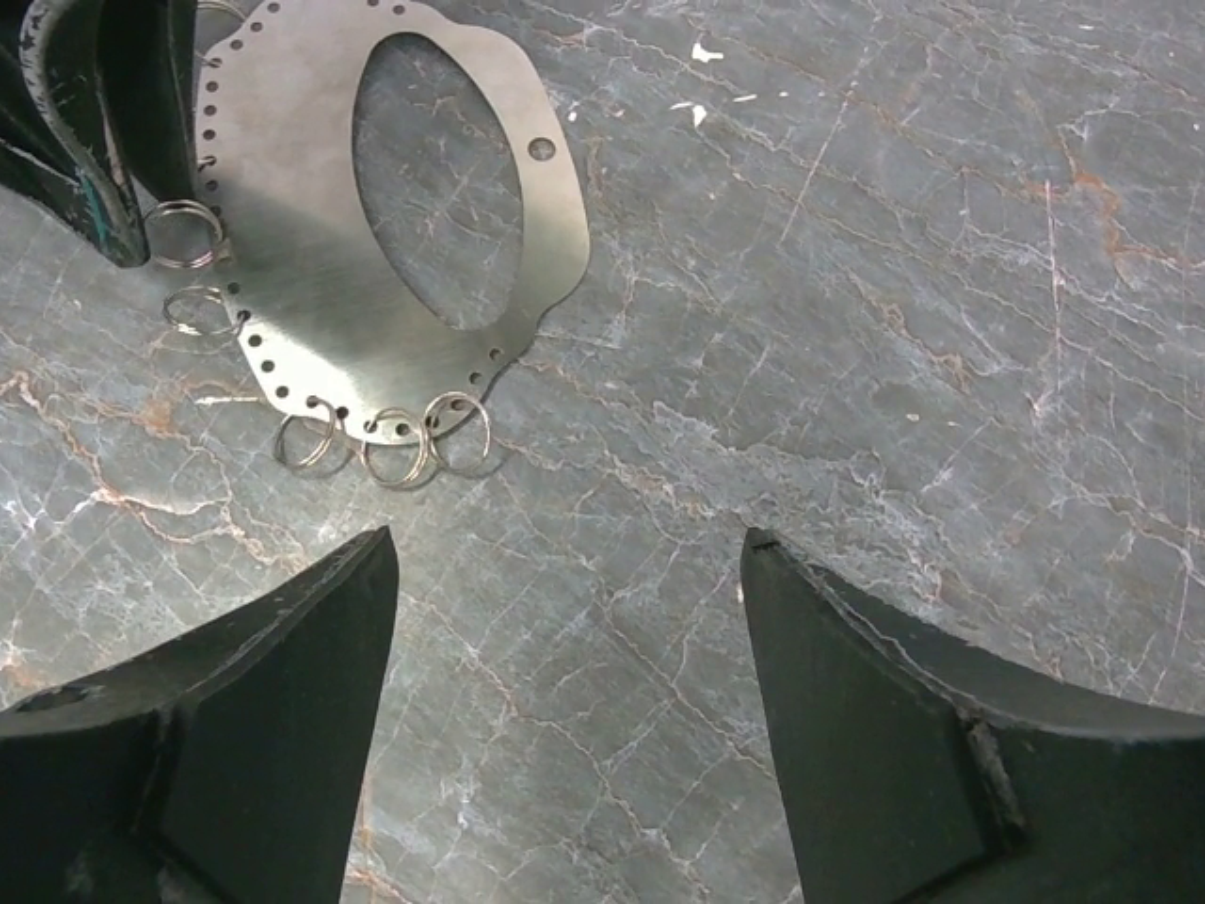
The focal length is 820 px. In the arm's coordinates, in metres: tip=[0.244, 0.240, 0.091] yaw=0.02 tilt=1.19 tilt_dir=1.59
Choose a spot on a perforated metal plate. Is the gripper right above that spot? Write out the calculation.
Perforated metal plate: pixel (349, 343)
Where the gripper would land: (569, 602)
Error right in the image ~ -0.067 m
Error up in the image ~ 0.078 m
Image right, in the arm's axes = (cos(yaw), sin(yaw)) = (cos(0.02), sin(0.02)) = (1.000, 0.020)
Image up, in the arm's axes = (-sin(yaw), cos(yaw)) = (-0.020, 1.000)
Move = error right * image right + error up * image up = -0.067 * (1.000, 0.020) + 0.078 * (-0.020, 1.000) = (-0.069, 0.077) m
Goal = tip + move = (0.244, 0.240) + (-0.069, 0.077) = (0.175, 0.317) m
Distance to move = sqrt((-0.069)**2 + 0.077**2) = 0.103 m
Lined up (within 0.02 m)? 0.103 >= 0.02, so no
